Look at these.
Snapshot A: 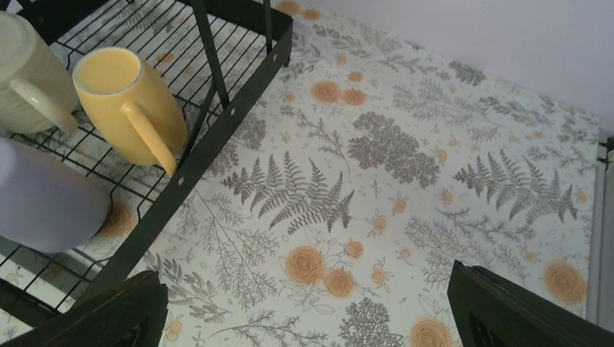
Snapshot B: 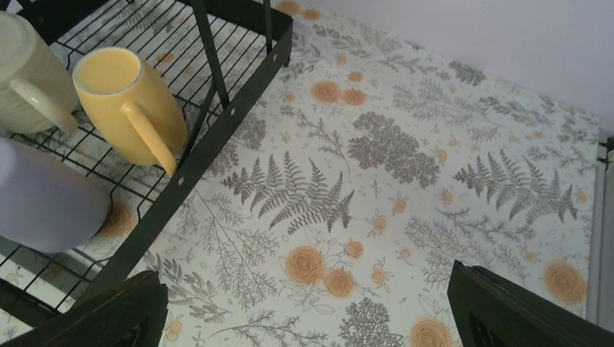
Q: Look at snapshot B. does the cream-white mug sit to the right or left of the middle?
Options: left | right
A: left
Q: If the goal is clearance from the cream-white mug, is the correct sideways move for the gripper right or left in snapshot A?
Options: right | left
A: right
